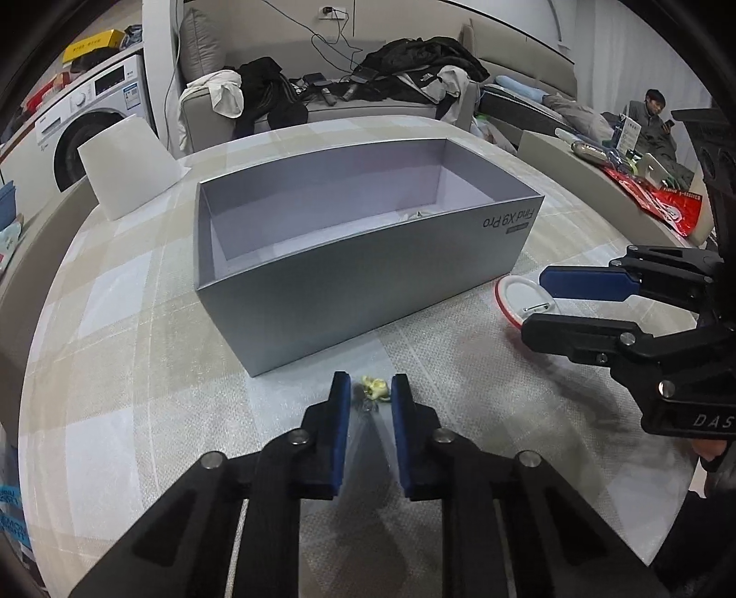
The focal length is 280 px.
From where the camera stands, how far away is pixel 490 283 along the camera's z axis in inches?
6.92

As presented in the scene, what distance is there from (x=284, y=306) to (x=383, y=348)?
59 millimetres

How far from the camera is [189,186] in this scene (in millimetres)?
270

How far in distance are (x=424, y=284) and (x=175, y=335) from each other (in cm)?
14.7

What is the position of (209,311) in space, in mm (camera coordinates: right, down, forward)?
(-55, -1, 88)

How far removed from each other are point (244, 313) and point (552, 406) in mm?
154

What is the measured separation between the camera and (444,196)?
0.709 feet

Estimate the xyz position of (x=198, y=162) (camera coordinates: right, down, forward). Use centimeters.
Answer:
(-25.7, -23.0, 32.7)

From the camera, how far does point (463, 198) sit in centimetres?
19.9

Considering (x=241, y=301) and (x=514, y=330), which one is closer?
(x=241, y=301)

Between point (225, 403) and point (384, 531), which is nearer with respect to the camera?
point (384, 531)

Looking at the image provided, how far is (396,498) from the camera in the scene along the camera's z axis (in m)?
0.10

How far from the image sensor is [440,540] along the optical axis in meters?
0.09

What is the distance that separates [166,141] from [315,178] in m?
1.26

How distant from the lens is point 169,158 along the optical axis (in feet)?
0.90

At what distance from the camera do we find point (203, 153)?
35.2cm

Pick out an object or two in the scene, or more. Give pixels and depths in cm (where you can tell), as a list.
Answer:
- small yellow flower trinket (376, 385): 12.3 cm
- grey open box (368, 285): 12.1 cm
- badge (518, 295): 13.0 cm
- person (651, 111)

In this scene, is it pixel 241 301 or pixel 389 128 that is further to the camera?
pixel 389 128
